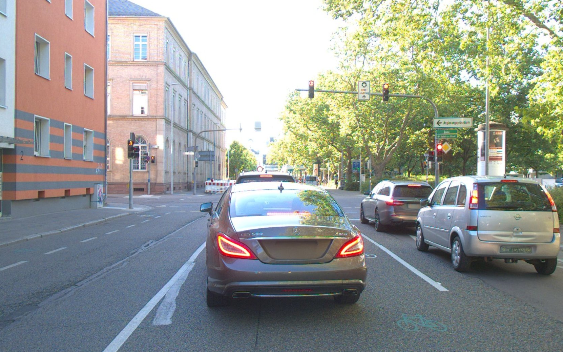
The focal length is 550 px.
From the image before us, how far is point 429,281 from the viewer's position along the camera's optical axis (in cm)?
818

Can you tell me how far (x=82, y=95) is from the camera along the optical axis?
2396 centimetres

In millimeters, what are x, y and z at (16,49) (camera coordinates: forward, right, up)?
(17877, -8647, 3918)

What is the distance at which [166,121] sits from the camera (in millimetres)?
45230

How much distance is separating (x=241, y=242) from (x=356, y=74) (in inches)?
1721

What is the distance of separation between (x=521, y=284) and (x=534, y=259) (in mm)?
1424

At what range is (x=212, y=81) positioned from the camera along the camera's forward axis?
71914 millimetres

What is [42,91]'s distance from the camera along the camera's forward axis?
1979 cm

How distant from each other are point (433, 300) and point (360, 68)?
44007 mm

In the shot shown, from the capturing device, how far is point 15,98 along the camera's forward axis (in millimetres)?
17848

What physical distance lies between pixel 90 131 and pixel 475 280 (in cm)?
2059

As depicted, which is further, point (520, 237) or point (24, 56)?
point (24, 56)

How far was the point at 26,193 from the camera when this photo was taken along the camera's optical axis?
18.6 m

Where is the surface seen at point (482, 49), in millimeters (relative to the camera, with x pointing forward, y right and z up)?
(21514, 7930, 4772)

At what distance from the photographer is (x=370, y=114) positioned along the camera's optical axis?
2135 inches

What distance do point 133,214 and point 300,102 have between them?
49554 mm

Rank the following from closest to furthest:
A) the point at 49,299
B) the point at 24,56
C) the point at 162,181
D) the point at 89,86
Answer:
the point at 49,299, the point at 24,56, the point at 89,86, the point at 162,181

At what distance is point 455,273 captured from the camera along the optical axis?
29.6 ft

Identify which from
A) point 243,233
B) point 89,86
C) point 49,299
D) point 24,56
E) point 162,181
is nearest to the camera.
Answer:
point 243,233

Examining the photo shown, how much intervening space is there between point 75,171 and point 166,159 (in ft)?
75.9

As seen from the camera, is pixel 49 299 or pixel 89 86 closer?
pixel 49 299

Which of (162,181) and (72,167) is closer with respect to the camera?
(72,167)

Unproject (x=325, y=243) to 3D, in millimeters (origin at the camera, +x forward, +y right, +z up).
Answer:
(5663, 455, -667)
